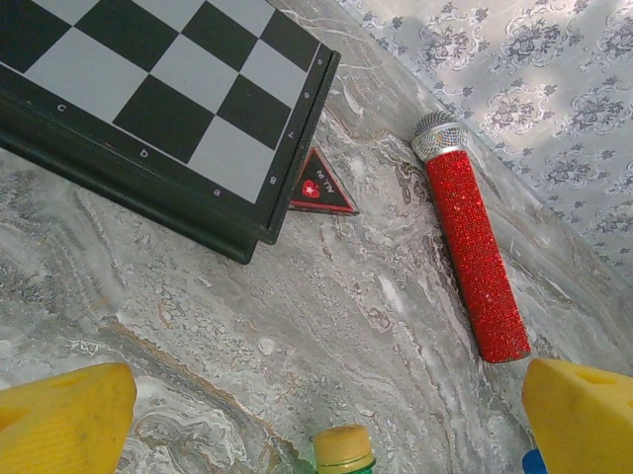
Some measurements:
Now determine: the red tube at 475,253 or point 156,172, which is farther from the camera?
The red tube at 475,253.
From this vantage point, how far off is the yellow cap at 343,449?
19.7 centimeters.
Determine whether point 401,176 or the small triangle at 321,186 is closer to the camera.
The small triangle at 321,186.
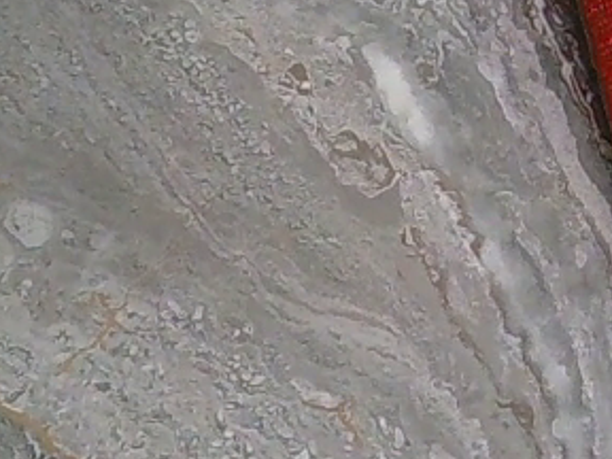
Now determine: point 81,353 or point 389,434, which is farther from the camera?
Point 389,434.
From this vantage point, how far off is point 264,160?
21.6 centimeters.
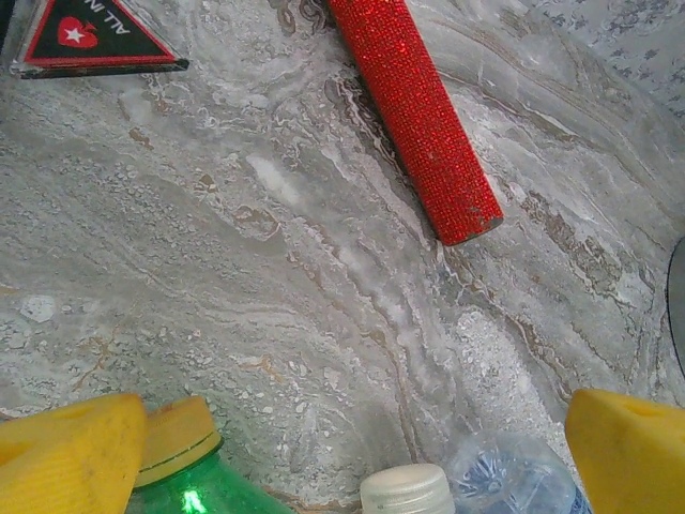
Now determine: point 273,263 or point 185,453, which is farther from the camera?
Point 273,263.
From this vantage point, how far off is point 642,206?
39.3 centimeters.
